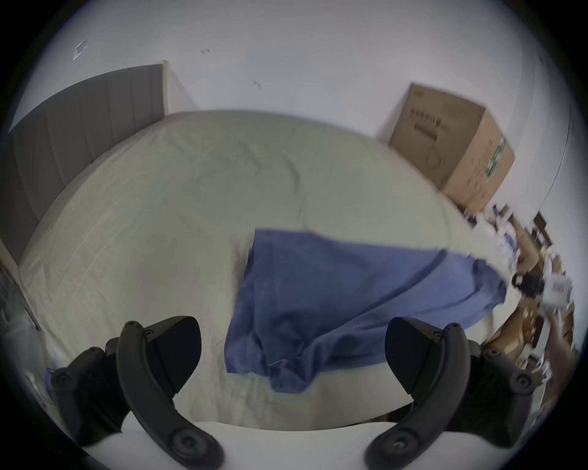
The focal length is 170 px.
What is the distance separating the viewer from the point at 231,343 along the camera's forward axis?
0.145 metres

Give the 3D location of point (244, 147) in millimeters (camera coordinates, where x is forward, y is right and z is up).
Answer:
(435, -141, 249)

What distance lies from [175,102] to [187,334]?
1.306 meters

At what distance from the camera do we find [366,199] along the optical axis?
37.2 cm

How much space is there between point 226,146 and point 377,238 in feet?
1.465

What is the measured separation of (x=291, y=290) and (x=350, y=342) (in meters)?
0.090

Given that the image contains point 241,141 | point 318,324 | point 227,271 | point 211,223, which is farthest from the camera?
point 241,141

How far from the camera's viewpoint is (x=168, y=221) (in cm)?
22.5

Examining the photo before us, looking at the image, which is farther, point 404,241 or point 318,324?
point 404,241

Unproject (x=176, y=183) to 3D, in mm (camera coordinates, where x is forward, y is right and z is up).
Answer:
(286, -236, 105)

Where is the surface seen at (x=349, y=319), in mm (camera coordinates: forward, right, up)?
(180, 63, -97)

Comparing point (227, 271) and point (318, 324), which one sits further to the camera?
point (227, 271)

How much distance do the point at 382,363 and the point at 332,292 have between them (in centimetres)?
11.4

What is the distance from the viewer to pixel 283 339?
15.5cm

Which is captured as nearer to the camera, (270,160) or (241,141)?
(270,160)

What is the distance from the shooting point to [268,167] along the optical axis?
1.235 ft

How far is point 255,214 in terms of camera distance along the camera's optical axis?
0.887 feet

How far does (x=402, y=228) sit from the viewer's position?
0.334 m

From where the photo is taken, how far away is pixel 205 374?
0.120 meters

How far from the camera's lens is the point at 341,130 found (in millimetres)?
853

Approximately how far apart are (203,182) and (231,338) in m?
0.283

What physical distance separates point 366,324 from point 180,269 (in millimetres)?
233

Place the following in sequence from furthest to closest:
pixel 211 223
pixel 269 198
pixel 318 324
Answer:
pixel 269 198 → pixel 211 223 → pixel 318 324
